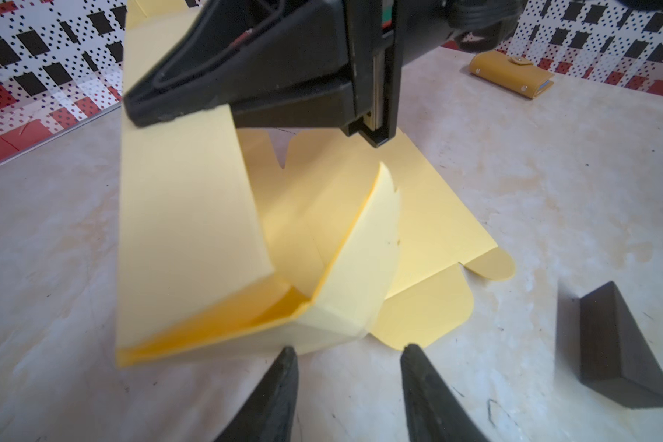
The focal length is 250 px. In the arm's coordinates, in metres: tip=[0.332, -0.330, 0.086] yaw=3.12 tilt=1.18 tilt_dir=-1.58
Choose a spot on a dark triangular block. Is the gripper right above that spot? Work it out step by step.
Dark triangular block: at (621, 370)
Going straight down, the gripper lands at: (352, 395)
Offset right in the image ≈ 0.147 m
Offset up in the image ≈ 0.005 m
Image right, in the arm's axes = (cos(yaw), sin(yaw)) = (cos(3.12), sin(3.12)) = (-1.000, 0.022)
Image up, in the arm's axes = (-sin(yaw), cos(yaw)) = (-0.022, -1.000)
Move = offset right × image right + offset up × image up = 0.147 × (-1.000, 0.022) + 0.005 × (-0.022, -1.000) = (-0.147, -0.002) m
Goal = tip + move = (0.332, -0.330) + (-0.147, -0.002) = (0.185, -0.332) m
Distance to move = √((-0.147)² + (-0.002)²) = 0.147 m
Lined up (within 0.02 m)? 0.147 ≥ 0.02, so no
